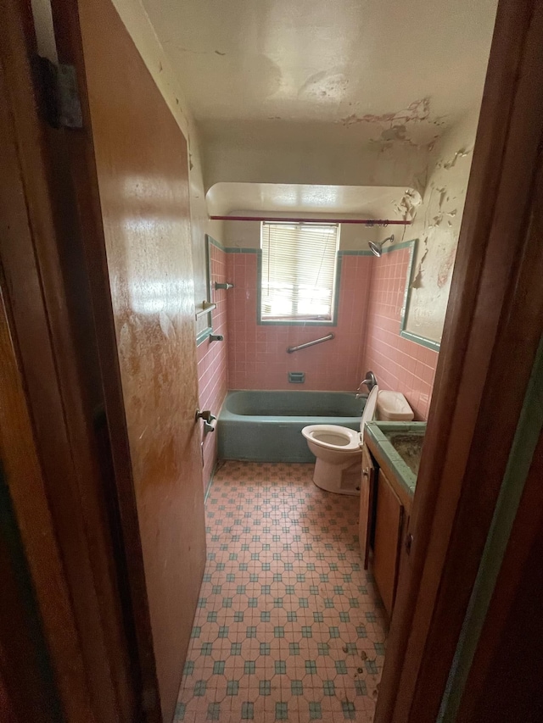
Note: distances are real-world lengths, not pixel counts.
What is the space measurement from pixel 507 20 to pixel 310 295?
9.21 ft

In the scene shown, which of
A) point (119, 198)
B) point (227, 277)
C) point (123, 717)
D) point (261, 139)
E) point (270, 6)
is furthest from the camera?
point (227, 277)

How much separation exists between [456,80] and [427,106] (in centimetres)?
20

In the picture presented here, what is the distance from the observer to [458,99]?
1438 mm

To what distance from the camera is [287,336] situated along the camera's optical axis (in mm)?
3188

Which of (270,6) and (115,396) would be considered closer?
(115,396)

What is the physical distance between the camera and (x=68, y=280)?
58 centimetres

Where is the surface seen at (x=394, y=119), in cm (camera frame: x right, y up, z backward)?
(69, 136, -164)

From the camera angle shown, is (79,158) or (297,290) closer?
(79,158)

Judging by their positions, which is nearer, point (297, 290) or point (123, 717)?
point (123, 717)

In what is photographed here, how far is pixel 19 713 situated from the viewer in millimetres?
521

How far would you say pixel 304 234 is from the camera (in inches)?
120

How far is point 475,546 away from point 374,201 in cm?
259

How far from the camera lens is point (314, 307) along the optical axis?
3242mm

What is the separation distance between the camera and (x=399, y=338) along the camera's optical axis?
2.30 m

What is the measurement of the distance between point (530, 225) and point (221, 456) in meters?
2.53

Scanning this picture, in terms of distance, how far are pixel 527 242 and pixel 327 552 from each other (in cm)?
186

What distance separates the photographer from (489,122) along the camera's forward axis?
462 millimetres

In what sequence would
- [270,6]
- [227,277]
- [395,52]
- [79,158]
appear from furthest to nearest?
[227,277]
[395,52]
[270,6]
[79,158]

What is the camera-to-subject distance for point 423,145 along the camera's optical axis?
1.83 m

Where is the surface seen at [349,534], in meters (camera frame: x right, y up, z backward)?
(0.49, -1.10, -1.85)

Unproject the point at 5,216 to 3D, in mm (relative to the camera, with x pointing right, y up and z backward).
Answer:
(-402, 219, -441)

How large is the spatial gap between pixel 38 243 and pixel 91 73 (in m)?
0.35
